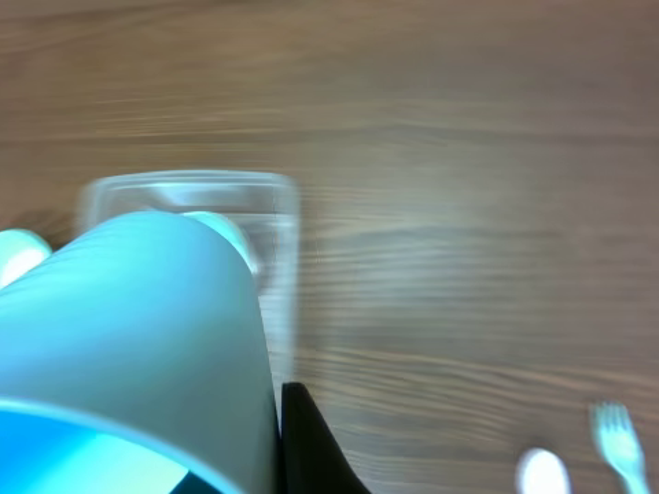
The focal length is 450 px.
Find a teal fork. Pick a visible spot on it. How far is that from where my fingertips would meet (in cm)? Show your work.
Where the fingertips would meet: pixel (266, 408), depth ≈ 9.5 cm
Teal fork: pixel (615, 434), depth ≈ 35.3 cm
Ahead = object depth - fingertip depth = 35.3 - 9.5 = 25.8 cm
Right of the fingertips ≈ 27.8 cm
Down from the fingertips ≈ 11.7 cm
Straight-line distance = √(ahead² + right² + down²) = √(25.8² + 27.8² + 11.7²) = 39.7 cm
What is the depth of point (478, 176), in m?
0.413
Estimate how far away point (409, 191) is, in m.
0.425
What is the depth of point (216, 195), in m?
0.412
